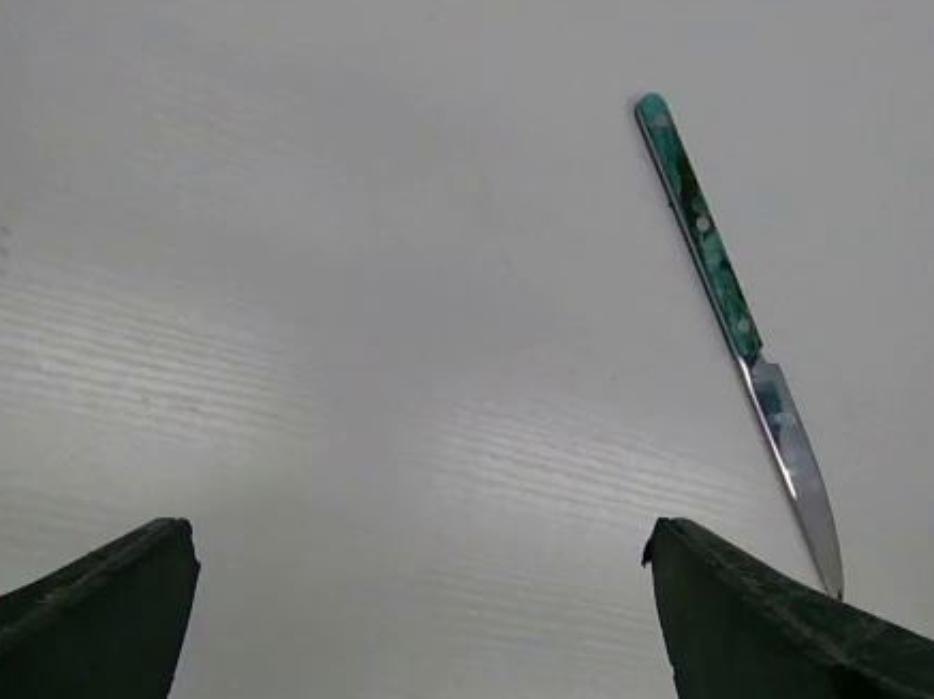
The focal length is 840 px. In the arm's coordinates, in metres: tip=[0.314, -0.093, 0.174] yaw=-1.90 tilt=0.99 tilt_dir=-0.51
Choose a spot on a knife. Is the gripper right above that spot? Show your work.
Knife: at (704, 240)
Where the gripper would land: (319, 507)
Error right in the picture ≈ 0.158 m
Error up in the picture ≈ 0.109 m
Picture right, in the arm's axes = (cos(yaw), sin(yaw)) = (cos(-1.90), sin(-1.90)) = (-0.323, -0.946)
Picture up, in the arm's axes = (-sin(yaw), cos(yaw)) = (0.946, -0.323)
Move = error right × picture right + error up × picture up = 0.158 × (-0.323, -0.946) + 0.109 × (0.946, -0.323) = (0.052, -0.185) m
Target = tip + move = (0.314, -0.093) + (0.052, -0.185) = (0.366, -0.278) m
Length of the move = √(0.052² + (-0.185)²) = 0.192 m
Lined up (within 0.02 m)? 0.192 ≥ 0.02, so no
